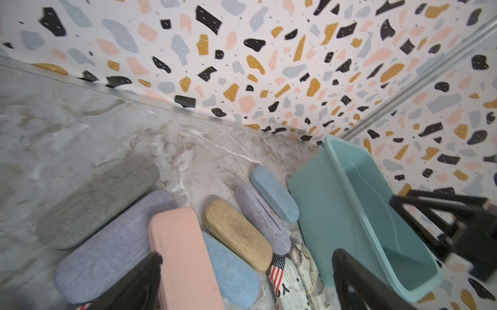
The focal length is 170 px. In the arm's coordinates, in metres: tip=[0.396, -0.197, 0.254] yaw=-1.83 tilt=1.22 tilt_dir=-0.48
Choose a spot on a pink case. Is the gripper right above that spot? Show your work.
Pink case: at (189, 289)
Spot straight below the gripper: (172, 289)
Error right in the image ≈ 0.021 m
Error up in the image ≈ 0.002 m
Image right, in the arm's axes = (cos(yaw), sin(yaw)) = (cos(-1.83), sin(-1.83)) = (-0.256, -0.967)
Image up, in the arm's axes = (-sin(yaw), cos(yaw)) = (0.967, -0.256)
Move = error right × image right + error up × image up = 0.021 × (-0.256, -0.967) + 0.002 × (0.967, -0.256) = (-0.003, -0.021) m
New position = tip + move = (0.396, -0.197) + (-0.003, -0.021) = (0.393, -0.218) m
Distance to move = √((-0.003)² + (-0.021)²) = 0.021 m
Lined up (within 0.02 m)? 0.021 ≥ 0.02, so no
